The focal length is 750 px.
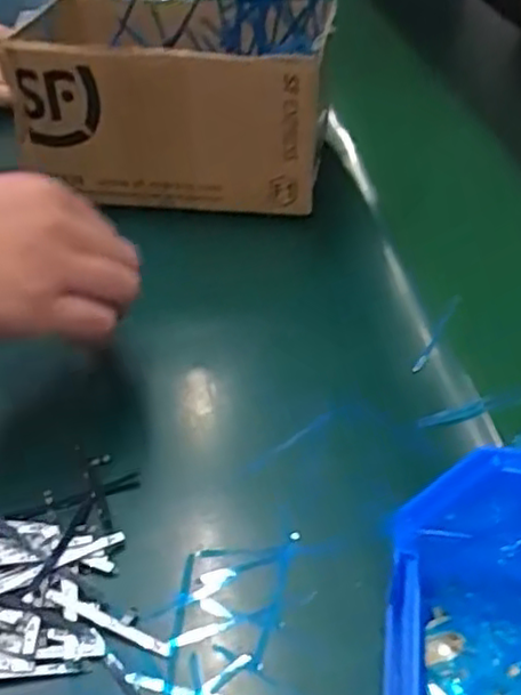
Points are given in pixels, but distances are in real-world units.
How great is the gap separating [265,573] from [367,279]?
0.222m

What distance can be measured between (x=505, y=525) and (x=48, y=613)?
0.165 metres

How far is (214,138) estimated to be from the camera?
1.659ft

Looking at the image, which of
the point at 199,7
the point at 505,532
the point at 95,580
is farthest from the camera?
the point at 199,7

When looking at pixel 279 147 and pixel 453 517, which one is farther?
pixel 279 147

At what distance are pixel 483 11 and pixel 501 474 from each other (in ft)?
3.734

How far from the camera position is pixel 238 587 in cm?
28.0

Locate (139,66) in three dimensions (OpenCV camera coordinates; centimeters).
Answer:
(-7.3, -17.0, 47.5)

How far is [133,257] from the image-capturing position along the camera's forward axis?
13.86 inches

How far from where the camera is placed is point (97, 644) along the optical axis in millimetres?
261

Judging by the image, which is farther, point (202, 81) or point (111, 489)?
point (202, 81)

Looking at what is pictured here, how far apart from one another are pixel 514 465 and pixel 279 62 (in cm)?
31.8

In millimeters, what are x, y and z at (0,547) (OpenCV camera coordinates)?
(-102, 79, 293)

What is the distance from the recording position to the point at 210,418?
0.351 m

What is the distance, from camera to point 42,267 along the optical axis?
1.031ft

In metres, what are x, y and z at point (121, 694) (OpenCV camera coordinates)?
(-0.047, 0.118, 0.247)

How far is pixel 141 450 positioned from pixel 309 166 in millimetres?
244

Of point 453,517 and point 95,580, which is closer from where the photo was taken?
point 453,517

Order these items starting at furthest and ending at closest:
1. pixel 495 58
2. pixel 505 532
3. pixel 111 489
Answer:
1. pixel 495 58
2. pixel 111 489
3. pixel 505 532

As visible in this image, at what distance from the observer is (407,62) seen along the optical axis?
1165 mm

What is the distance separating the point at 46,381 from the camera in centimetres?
38.6

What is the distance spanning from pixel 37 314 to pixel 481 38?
3.538 ft

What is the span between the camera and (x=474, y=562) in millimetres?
255
